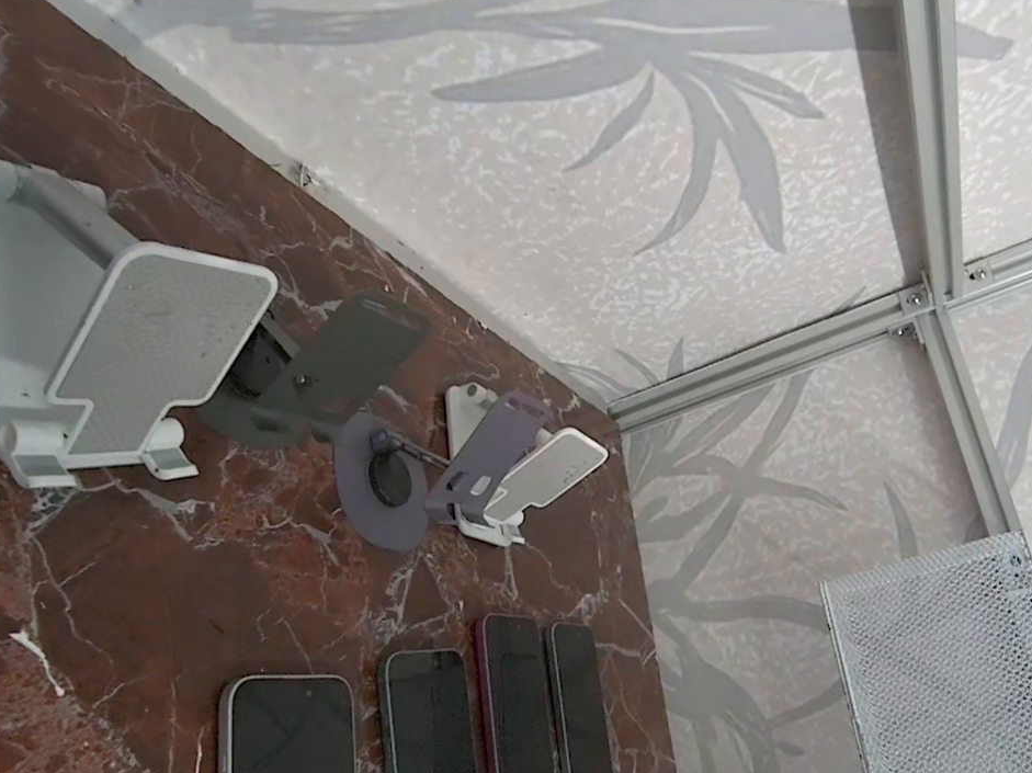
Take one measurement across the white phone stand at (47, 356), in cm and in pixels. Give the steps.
True size ~ 9.3 cm
Edges: (3, 460), (109, 215)
Size in pixels = sqrt((109 - 3)**2 + (460 - 215)**2) = 267 px
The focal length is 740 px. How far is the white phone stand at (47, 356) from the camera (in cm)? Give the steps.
Depth = focal length * true size / size in pixels = 740 * 9.3 / 267 = 25.8 cm
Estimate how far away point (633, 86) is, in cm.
50.5
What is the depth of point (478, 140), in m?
0.521
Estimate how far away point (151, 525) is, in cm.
32.1
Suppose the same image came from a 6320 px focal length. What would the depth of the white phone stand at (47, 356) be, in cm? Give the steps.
Depth = focal length * true size / size in pixels = 6320 * 9.3 / 267 = 220.1 cm
